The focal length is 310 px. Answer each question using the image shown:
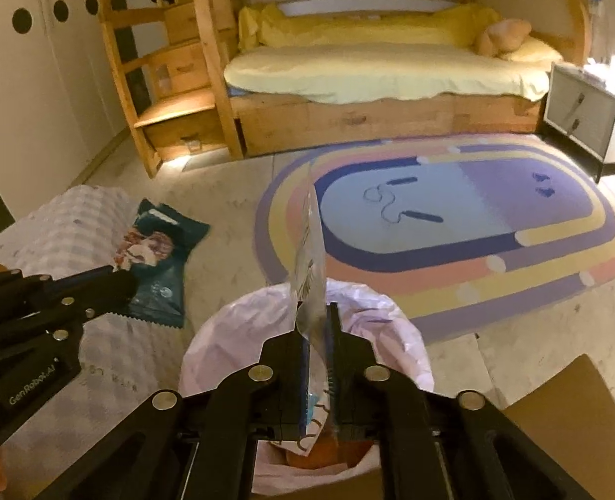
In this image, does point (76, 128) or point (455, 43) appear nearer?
point (76, 128)

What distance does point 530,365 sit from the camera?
48.9 centimetres

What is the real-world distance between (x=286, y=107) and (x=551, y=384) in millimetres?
1183

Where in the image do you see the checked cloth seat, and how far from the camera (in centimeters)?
(76,218), 34.1 centimeters

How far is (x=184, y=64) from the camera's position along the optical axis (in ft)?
4.084

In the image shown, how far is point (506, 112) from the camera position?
112.1 cm

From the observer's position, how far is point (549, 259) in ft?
2.186

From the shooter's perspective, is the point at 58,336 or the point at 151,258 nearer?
the point at 58,336

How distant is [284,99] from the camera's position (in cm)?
108.7

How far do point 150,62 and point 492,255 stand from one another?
169.2 centimetres

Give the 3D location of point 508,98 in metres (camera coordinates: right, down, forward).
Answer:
(0.924, -0.690, 1.070)

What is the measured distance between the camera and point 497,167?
0.999 meters

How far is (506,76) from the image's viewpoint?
100.5cm

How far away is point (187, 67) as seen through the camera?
49.49 inches

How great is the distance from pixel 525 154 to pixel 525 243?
2.019 feet

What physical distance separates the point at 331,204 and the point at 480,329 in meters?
0.574

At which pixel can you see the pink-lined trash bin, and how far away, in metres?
[231, 346], 0.377 metres

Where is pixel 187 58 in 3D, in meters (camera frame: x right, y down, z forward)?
(-0.605, -0.940, 1.228)

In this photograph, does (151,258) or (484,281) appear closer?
(151,258)
